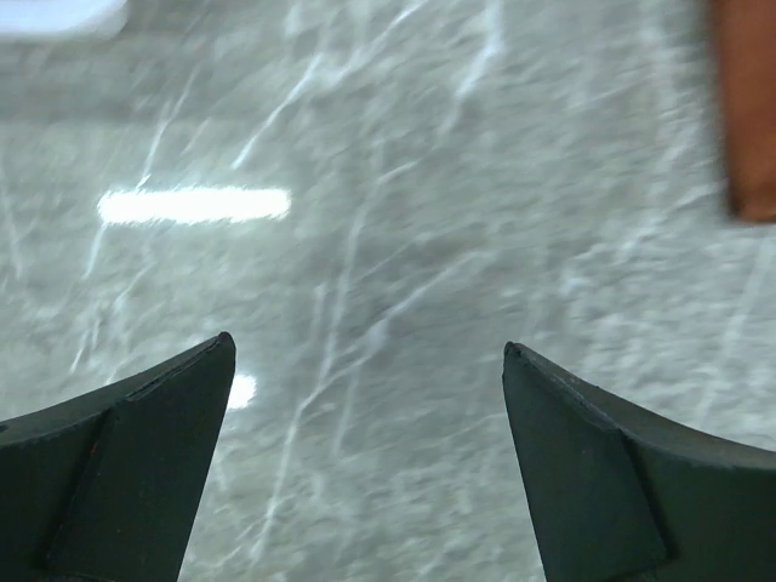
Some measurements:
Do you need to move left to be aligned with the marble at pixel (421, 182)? No.
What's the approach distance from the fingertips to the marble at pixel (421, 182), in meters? 0.160
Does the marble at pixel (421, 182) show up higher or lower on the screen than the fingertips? Higher.
